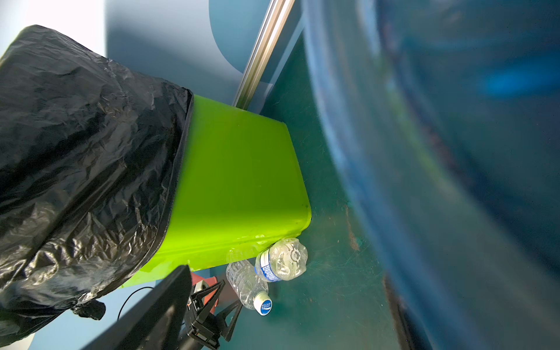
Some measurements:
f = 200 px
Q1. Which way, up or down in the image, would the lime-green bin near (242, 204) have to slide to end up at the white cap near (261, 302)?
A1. Down

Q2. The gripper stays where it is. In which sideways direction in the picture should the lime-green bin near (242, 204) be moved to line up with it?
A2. Right

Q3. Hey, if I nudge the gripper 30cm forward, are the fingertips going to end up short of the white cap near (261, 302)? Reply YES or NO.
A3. NO

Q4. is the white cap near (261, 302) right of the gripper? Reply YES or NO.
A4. NO

